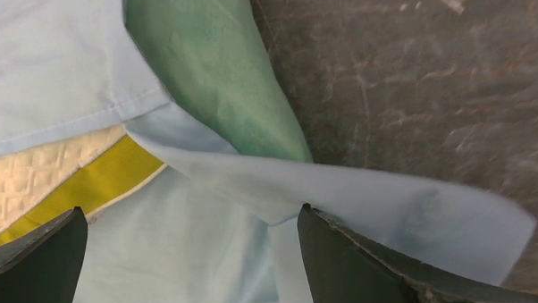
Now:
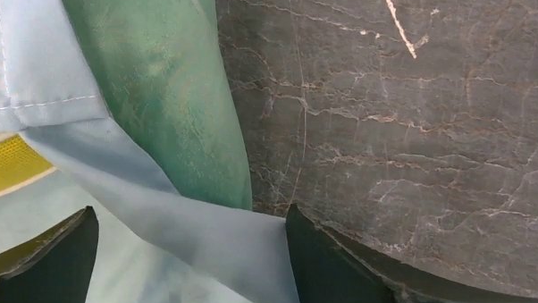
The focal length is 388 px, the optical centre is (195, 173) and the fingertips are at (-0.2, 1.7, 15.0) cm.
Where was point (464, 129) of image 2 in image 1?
out of view
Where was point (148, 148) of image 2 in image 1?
[216, 124]
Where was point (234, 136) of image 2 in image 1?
[284, 110]
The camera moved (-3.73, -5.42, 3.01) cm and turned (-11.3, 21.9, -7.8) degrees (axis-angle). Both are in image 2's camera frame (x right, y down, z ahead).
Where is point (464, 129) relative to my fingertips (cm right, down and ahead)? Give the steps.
Same point in image 1: out of view, so can't triangulate
Depth by eye ≈ 18.7 cm
Right of the camera = (x - centre x) · depth / focal length = (464 - 195) · 18.7 / 388 = 13.0 cm
Down from the camera = (y - centre y) · depth / focal length = (129 - 173) · 18.7 / 388 = -2.1 cm
From the fingertips = (right, down, depth) - fingertips = (13.0, -2.1, 18.7) - (-0.2, 1.7, 15.0) = (13.2, -3.8, 3.7) cm
Is that point where the fingertips would close? no
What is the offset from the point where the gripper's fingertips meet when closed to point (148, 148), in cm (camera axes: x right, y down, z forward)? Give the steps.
Same point in image 1: (216, 124)
Lens distortion: small
Corrected for the turn = (216, 124) rotated by (11.3, -21.9, 7.8) degrees = (73, 31)
Parallax in y = 31 - 148 = -117 px
Pixels from centre = 31 - 173 = -142 px
Depth = (focal length · move down - pixels from centre · move ahead) / parallax = (388 · (-5.42) - (-142) · 3.01) / (-117) = (-2102.96 - (-427.42)) / (-117) = -1675.54 / (-117) = 14.3 cm
Right of the camera = (x - centre x) · depth / focal length = (148 - 195) · 14.3 / 388 = -1.7 cm
Down from the camera = (y - centre y) · depth / focal length = (148 - 173) · 14.3 / 388 = -0.9 cm
From the fingertips = (right, down, depth) - fingertips = (-1.7, -0.9, 14.3) - (-0.2, 1.7, 15.0) = (-1.5, -2.6, -0.7) cm
Is that point where the fingertips would close? no
